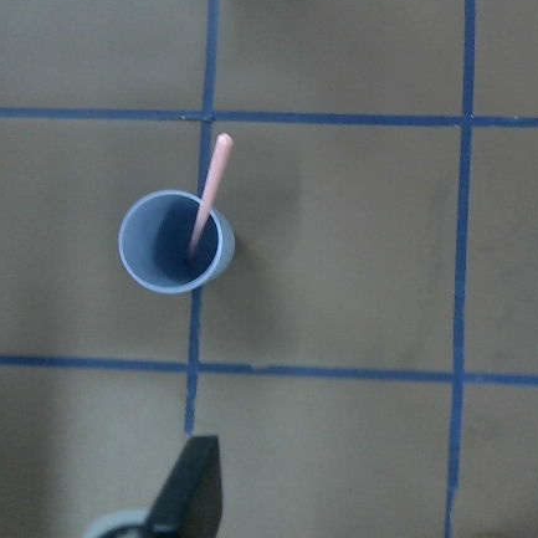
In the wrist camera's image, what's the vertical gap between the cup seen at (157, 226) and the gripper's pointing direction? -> 1.5 inches up
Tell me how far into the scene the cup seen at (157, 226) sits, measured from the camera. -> 19.2 inches
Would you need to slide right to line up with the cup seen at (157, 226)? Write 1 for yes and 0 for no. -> 0
